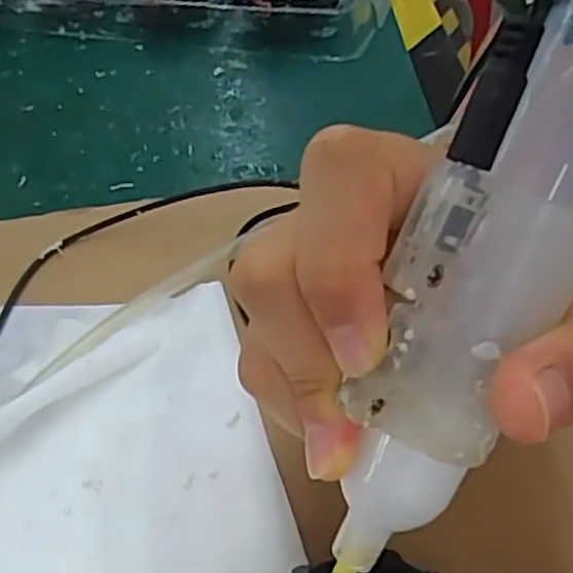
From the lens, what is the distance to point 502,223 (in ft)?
0.465

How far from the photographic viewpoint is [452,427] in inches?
5.87

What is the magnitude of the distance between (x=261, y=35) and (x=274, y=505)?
0.900 ft

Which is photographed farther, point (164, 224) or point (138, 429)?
point (164, 224)

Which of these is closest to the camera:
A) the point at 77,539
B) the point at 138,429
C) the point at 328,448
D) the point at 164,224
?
the point at 328,448

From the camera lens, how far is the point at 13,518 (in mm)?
217

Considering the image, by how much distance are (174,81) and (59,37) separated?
0.093 m

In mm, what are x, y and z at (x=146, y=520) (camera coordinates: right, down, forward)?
(-44, 73, 220)

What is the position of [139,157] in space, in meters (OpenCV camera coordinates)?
(-0.072, -0.063, 0.349)

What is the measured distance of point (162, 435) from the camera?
23.9cm

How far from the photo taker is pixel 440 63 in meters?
0.392

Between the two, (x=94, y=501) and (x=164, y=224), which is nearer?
(x=94, y=501)

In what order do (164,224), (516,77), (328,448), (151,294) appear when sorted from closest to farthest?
(516,77) < (328,448) < (151,294) < (164,224)

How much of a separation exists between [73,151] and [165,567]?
0.218 meters

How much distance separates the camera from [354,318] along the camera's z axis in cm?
14.0

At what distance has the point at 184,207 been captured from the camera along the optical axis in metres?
0.301

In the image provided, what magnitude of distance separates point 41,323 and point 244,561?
123 millimetres

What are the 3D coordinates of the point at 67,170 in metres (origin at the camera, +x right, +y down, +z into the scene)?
(-0.107, -0.057, 0.345)

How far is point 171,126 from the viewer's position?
0.366m

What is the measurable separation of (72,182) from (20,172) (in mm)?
29

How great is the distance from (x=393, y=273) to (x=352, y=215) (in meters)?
0.015

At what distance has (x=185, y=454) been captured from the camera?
234mm

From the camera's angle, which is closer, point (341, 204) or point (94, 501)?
point (341, 204)
